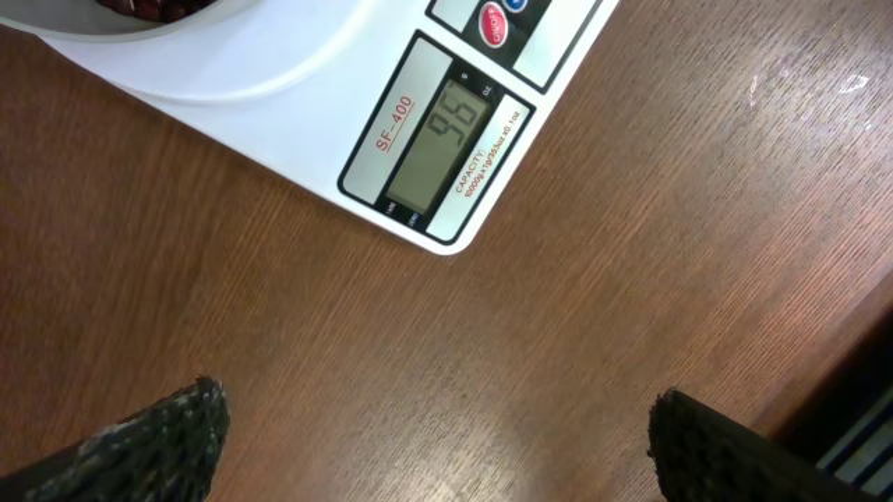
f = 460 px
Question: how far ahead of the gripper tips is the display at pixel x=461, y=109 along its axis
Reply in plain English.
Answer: About 11.4 cm.

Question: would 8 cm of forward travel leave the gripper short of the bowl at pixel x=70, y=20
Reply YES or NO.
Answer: NO.

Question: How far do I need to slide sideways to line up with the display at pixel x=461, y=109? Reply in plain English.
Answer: 0.6 cm to the right to line up with the display at pixel x=461, y=109.

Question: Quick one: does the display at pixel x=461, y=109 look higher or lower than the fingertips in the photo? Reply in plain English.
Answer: In the photo, the display at pixel x=461, y=109 appears higher than the fingertips.

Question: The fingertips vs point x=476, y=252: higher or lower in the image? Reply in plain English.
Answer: In the image, the fingertips appear lower than point x=476, y=252.

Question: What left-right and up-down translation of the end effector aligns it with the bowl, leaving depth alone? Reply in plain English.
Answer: Slide 9.3 cm to the left and 7.5 cm up.

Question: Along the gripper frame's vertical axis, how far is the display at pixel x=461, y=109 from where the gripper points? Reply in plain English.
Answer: For the arm to point straight at the display at pixel x=461, y=109, its up/down shift in the gripper's own frame is 4.4 cm up.

